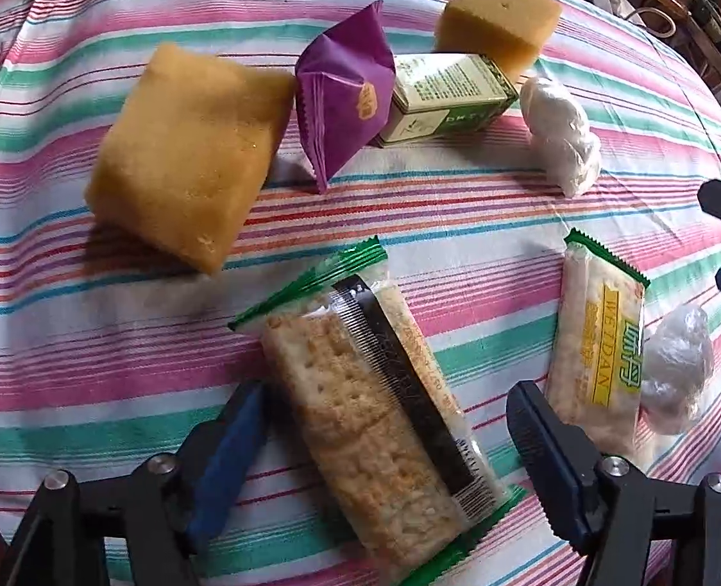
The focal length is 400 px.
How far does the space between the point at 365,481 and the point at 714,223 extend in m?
0.396

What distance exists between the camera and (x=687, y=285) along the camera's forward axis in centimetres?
21.6

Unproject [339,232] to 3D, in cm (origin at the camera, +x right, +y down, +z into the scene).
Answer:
(-0.8, -2.3, 15.2)

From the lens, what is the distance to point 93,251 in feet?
0.396

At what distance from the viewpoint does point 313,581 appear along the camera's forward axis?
0.360 ft

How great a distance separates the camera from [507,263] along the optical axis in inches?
6.75

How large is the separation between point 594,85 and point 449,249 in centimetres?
24.0

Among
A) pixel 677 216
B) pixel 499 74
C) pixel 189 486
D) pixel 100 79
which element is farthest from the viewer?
pixel 677 216

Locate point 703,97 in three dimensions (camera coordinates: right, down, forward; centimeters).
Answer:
(53.4, -30.4, 38.3)

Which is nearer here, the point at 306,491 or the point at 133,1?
the point at 306,491

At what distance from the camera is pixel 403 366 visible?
111 millimetres

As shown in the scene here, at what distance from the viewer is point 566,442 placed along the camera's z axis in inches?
3.19

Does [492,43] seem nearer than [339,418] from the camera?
No

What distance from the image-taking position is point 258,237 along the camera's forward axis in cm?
14.2

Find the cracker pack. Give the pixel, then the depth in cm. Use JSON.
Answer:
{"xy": [383, 427], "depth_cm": 10.6}

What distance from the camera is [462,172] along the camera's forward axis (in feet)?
0.589

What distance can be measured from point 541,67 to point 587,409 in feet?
0.788

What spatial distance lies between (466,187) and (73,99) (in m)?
0.198
